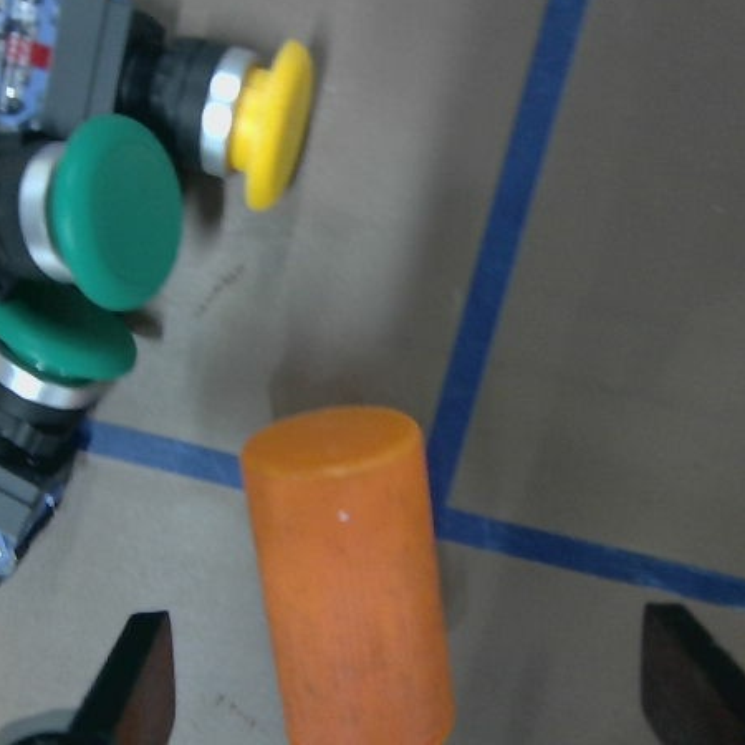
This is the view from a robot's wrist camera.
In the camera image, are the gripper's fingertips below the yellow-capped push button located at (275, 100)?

yes

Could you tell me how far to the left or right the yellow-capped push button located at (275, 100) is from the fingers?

1.1 in to the left

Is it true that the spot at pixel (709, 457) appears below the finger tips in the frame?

no

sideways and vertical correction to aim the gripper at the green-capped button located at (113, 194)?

2.3 in to the left, 3.5 in up

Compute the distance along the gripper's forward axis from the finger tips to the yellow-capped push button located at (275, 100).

0.8 in

